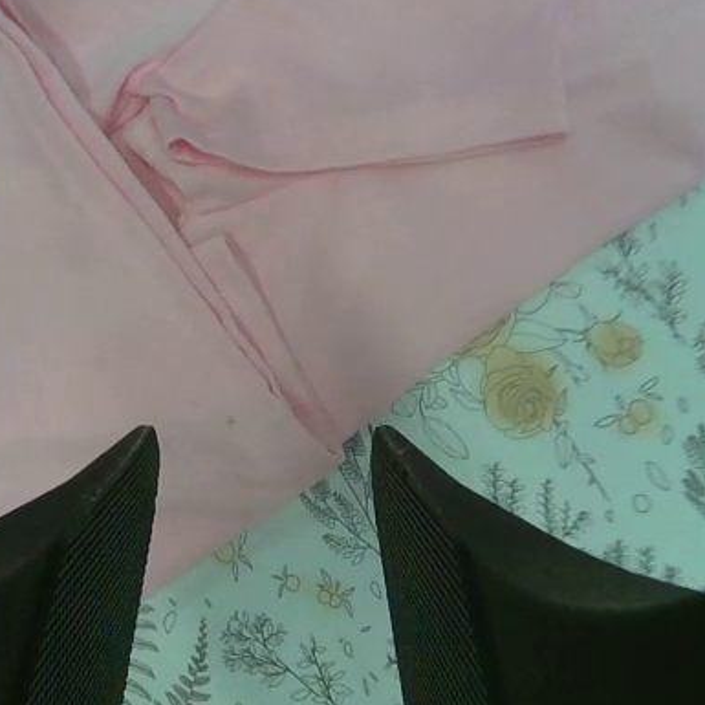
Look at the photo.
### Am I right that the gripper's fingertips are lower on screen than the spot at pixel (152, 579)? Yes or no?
No.

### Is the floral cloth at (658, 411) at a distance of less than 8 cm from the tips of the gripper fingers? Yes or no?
No.

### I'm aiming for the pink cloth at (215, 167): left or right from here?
Left.

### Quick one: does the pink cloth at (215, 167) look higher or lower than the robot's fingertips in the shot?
Higher.

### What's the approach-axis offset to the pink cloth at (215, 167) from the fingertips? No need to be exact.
About 15 cm.

